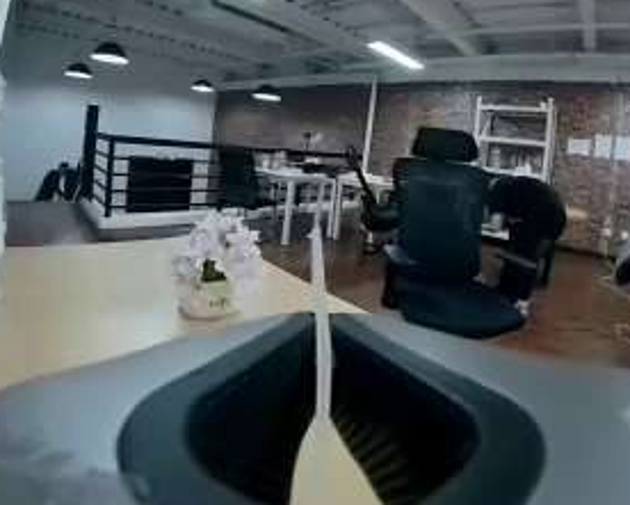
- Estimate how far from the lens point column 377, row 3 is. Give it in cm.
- 306.7 cm
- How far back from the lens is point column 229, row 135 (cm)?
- 506.9 cm
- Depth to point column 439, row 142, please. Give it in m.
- 1.545 m
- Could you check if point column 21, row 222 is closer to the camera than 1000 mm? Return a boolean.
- false
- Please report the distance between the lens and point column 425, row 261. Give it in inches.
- 61.4 in
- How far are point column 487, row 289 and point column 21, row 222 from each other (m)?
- 3.448 m
